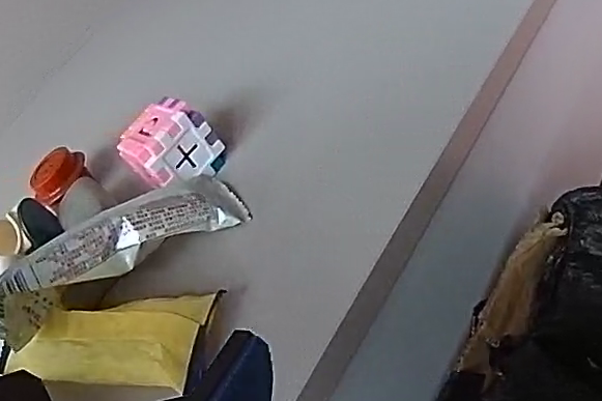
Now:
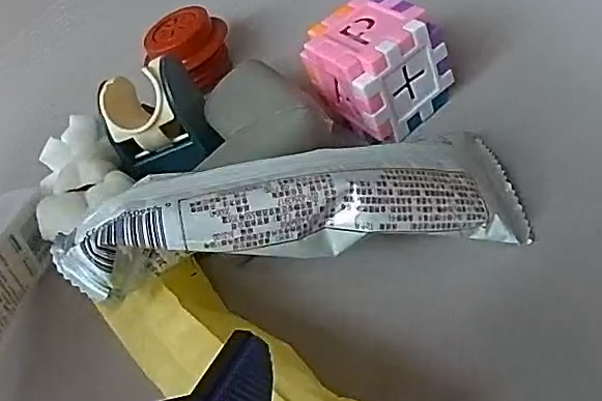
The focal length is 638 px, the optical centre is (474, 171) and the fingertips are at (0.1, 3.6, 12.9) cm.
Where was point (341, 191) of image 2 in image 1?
[117, 223]
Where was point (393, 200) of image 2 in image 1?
[149, 219]
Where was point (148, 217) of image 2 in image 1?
[15, 276]
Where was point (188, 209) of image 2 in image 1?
[34, 263]
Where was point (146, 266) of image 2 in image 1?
[27, 313]
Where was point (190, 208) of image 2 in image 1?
[35, 262]
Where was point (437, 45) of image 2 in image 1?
[200, 125]
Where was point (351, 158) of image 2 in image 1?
[125, 206]
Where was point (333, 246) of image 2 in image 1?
[127, 261]
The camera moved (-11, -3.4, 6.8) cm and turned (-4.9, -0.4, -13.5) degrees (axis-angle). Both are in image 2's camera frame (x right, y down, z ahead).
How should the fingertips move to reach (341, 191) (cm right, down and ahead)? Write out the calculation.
Same point in image 1: (117, 223)
Lens distortion: too large to triangulate
Depth ~ 17.2 cm
Right of the camera = (x - centre x) * depth / focal length = (341 - 474) * 17.2 / 638 = -3.6 cm
Down from the camera = (y - centre y) * depth / focal length = (191 - 171) * 17.2 / 638 = 0.5 cm
From the fingertips = (right, down, depth) - fingertips = (-3.6, 0.5, 17.2) - (0.1, 3.6, 12.9) = (-3.7, -3.1, 4.3) cm
Between the fingers? no
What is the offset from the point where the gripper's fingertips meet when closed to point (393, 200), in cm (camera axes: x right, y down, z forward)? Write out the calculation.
Same point in image 1: (149, 219)
Lens distortion: too large to triangulate
Depth ~ 17.7 cm
Right of the camera = (x - centre x) * depth / focal length = (393 - 474) * 17.7 / 638 = -2.2 cm
Down from the camera = (y - centre y) * depth / focal length = (200 - 171) * 17.7 / 638 = 0.8 cm
From the fingertips = (right, down, depth) - fingertips = (-2.2, 0.8, 17.7) - (0.1, 3.6, 12.9) = (-2.3, -2.8, 4.8) cm
Between the fingers? no
